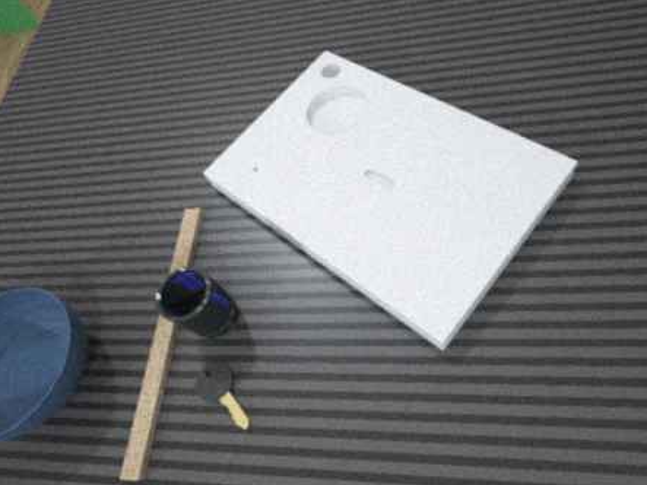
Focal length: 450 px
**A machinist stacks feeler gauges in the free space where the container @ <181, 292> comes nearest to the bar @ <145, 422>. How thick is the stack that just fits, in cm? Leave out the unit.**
1.2

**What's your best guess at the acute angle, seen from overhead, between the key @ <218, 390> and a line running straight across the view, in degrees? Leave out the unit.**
41

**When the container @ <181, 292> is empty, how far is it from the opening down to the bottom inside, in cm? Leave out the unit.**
4.0

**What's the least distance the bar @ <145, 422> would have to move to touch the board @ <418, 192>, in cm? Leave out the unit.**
2.0

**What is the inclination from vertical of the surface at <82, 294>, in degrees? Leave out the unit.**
90

